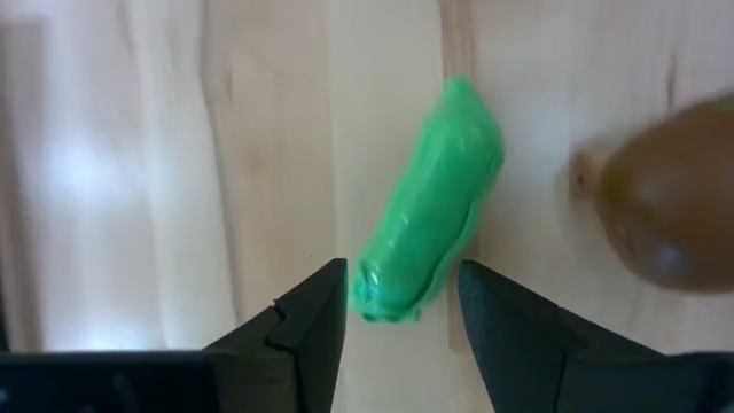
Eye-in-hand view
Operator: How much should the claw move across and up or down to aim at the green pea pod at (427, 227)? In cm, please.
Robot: 0.7 cm right and 1.2 cm up in the tool frame.
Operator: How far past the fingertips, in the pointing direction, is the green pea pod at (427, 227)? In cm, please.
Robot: 0.8 cm more.
